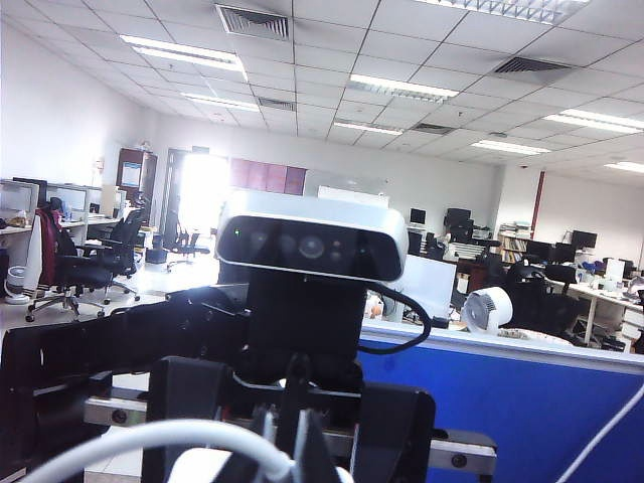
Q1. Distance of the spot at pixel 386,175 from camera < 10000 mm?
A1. yes

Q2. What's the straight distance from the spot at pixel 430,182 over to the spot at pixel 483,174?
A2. about 845 mm

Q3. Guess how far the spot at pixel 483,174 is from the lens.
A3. about 7191 mm

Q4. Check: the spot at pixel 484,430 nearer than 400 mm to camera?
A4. no

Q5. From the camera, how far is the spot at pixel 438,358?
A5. about 626 mm

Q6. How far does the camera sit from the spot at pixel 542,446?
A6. about 643 mm

